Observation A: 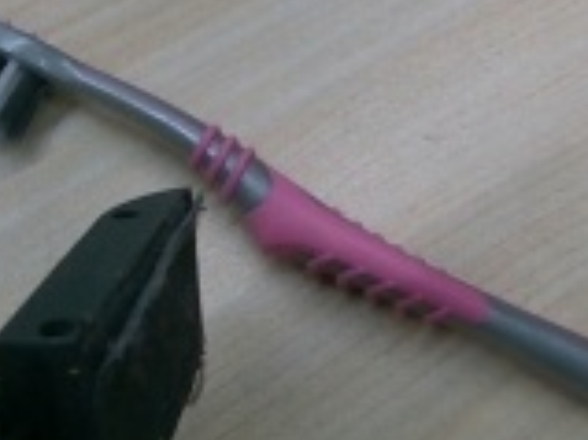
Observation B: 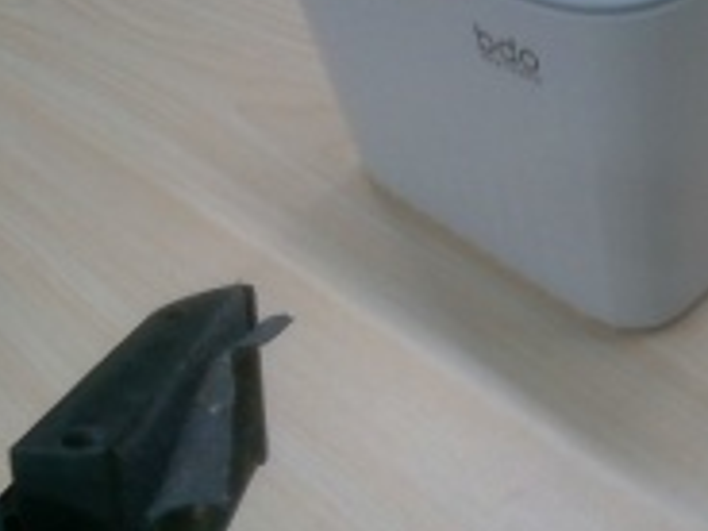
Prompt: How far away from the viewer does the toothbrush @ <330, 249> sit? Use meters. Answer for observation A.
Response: I'd say 0.124 m.

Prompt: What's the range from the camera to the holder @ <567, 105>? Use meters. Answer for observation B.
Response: Approximately 0.190 m.

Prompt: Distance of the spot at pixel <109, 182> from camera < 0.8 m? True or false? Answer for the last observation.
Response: true

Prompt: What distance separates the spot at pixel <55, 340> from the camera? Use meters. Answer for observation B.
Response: Looks like 0.307 m.

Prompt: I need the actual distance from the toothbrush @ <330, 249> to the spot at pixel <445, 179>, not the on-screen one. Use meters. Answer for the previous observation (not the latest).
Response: Somewhere around 0.025 m.

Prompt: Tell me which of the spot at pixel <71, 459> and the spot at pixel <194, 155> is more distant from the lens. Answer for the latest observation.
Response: Probably the spot at pixel <194, 155>.

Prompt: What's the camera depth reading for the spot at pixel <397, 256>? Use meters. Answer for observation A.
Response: 0.123 m, roughly.

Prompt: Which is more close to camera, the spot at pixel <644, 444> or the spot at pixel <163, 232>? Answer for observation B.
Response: That's the spot at pixel <644, 444>.

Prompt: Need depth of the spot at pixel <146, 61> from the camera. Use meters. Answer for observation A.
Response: That's 0.142 m.

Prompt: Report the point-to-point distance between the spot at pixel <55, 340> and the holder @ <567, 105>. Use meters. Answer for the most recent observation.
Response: About 0.202 m.

